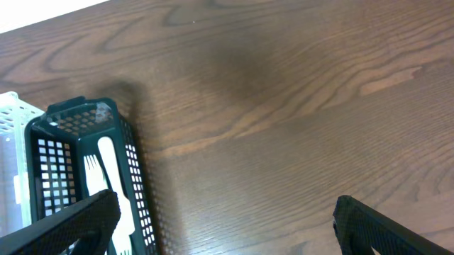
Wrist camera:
**What's the straight-line gap from fingertip to the black basket located at [64, 133]? Tell me briefly.**
That's about 36.1 cm.

